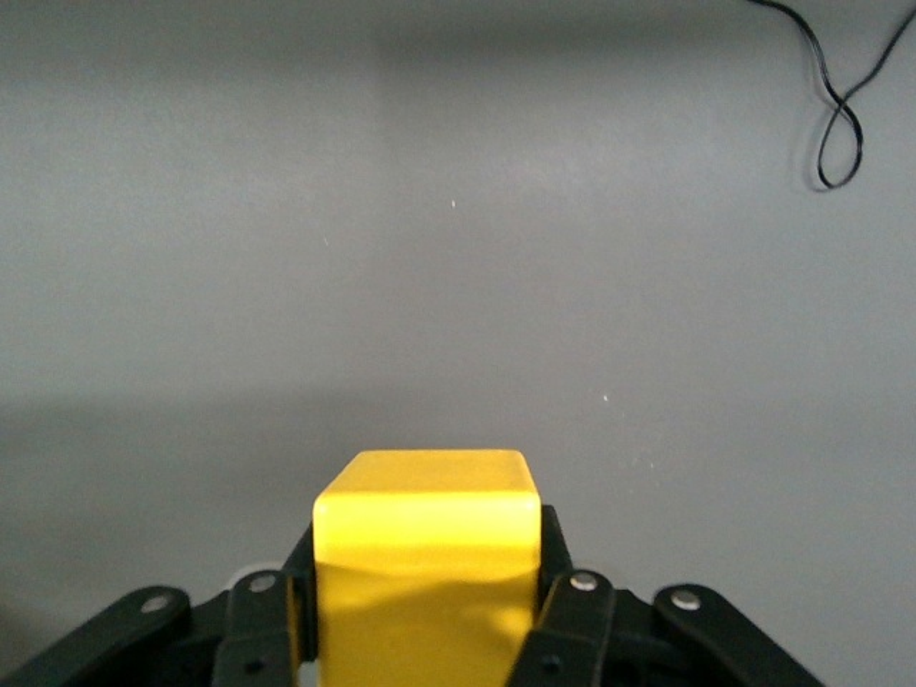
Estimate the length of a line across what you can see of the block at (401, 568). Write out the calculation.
Physical span ≈ 4.8 cm
Edges: (315, 568), (540, 568)
Span in the image = 540 − 315 = 225 px
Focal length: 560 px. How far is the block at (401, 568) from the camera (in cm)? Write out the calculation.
Depth = focal length × physical span ÷ span in the image = 560 × 4.8 ÷ 225 = 11.9 cm
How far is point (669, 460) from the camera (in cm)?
55.0
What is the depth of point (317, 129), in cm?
49.0
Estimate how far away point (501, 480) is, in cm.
13.1
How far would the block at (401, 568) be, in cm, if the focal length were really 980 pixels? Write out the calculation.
Depth = focal length × physical span ÷ span in the image = 980 × 4.8 ÷ 225 = 20.9 cm
